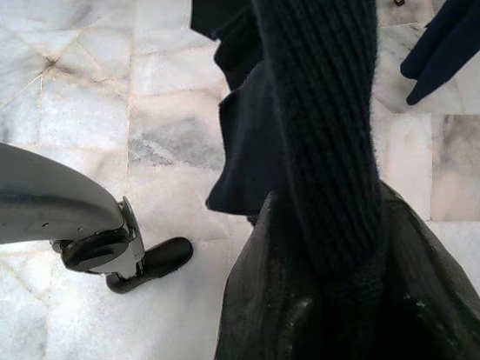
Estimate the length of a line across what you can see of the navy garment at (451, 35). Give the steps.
Real size ≈ 11.4 cm
Endpoints: (434, 18), (472, 56)
Apparent size = sqrt((472 - 434)^2 + (56 - 18)^2) = 54 px
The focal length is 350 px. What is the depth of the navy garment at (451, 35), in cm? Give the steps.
Depth = focal length * real size / apparent size = 350 * 11.4 / 54 = 73.9 cm
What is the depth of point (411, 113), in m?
0.943
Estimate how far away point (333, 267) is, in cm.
6.1
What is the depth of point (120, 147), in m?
0.870
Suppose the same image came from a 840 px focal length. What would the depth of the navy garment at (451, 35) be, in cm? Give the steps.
Depth = focal length * real size / apparent size = 840 * 11.4 / 54 = 177.3 cm
